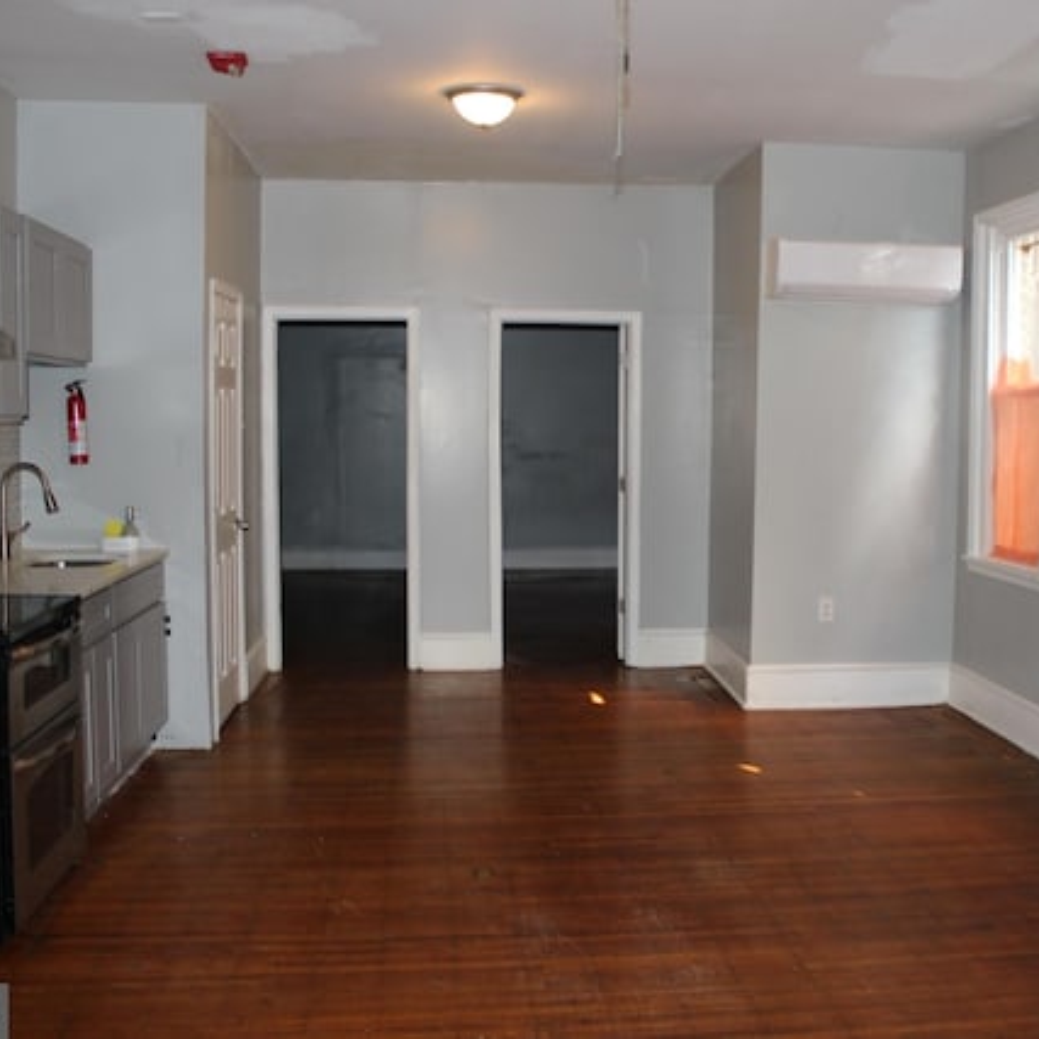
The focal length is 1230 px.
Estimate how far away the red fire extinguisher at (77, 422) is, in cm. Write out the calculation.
Opposite edges: (75, 380), (79, 465)
Real size ≈ 35.1 cm
Apparent size = sqrt((79 - 75)^2 + (465 - 380)^2) = 85 px
Distance from the camera = focal length * real size / apparent size = 1230 * 35.1 / 85 = 507.9 cm
